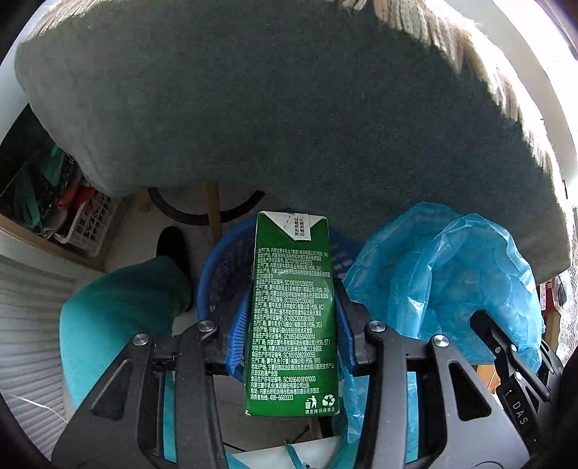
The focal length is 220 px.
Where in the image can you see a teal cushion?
(119, 310)

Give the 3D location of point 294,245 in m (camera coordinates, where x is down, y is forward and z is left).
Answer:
(0.009, 0.112, -0.003)

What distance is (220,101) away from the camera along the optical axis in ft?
0.350

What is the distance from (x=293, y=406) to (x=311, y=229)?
0.287 feet

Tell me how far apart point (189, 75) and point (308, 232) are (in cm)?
10.7

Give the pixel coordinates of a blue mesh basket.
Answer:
(220, 274)

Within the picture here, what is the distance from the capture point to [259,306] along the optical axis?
9.4 centimetres

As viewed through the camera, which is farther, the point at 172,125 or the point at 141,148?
the point at 141,148

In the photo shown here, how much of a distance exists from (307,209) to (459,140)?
166 mm

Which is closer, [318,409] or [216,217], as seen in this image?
[318,409]

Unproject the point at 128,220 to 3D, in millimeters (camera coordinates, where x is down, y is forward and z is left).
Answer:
(-26, 584, 515)

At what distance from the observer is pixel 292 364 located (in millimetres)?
81

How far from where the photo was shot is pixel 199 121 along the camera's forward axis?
0.406 feet

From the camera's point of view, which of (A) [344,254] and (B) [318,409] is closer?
(B) [318,409]

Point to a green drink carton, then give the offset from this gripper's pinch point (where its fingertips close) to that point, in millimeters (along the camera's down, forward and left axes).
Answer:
(292,314), offset (3, -37, -2)

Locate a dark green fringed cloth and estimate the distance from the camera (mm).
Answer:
[289,108], 107 mm

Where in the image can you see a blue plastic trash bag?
(444, 274)

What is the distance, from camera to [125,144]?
14.1 centimetres

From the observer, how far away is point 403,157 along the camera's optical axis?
11.6 cm

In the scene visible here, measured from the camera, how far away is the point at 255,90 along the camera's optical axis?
9.8 centimetres

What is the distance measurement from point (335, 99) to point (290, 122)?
0.033 m

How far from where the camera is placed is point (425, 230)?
0.366 feet
